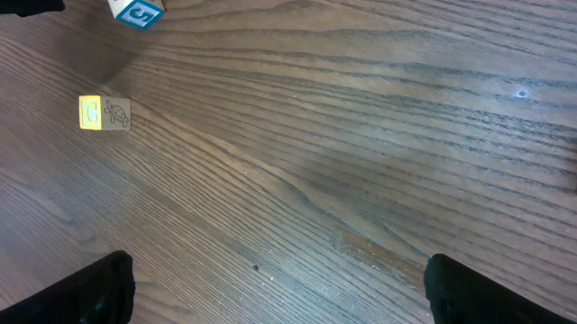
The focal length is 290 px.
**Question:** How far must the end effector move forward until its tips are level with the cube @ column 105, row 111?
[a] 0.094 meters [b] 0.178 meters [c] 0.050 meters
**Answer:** [b] 0.178 meters

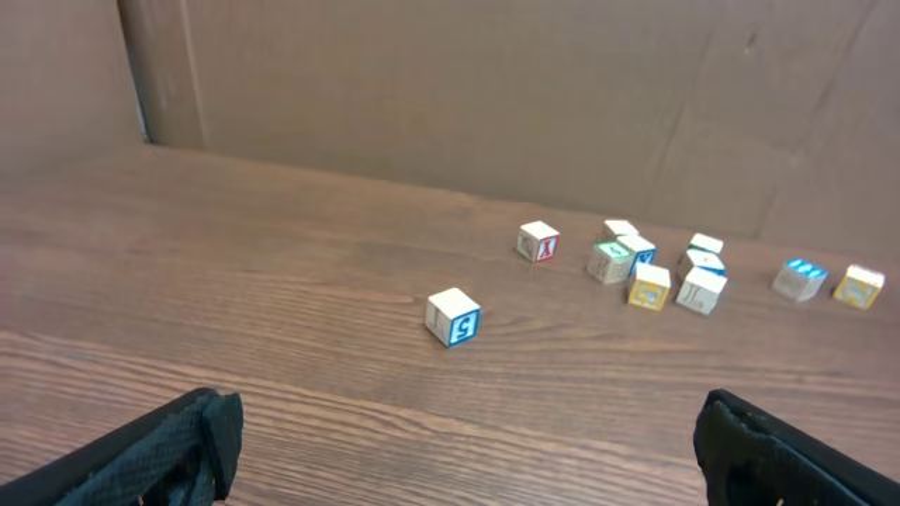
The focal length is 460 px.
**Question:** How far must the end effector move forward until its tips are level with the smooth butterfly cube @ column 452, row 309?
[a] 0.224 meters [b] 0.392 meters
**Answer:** [a] 0.224 meters

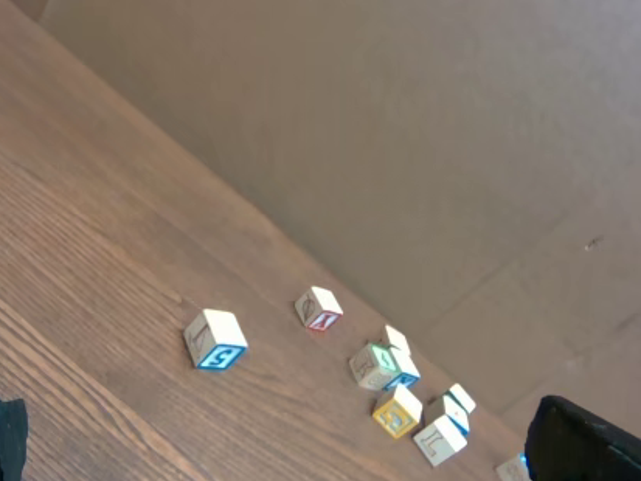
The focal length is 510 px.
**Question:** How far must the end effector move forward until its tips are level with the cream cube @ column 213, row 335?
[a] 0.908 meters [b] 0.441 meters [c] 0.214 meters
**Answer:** [c] 0.214 meters

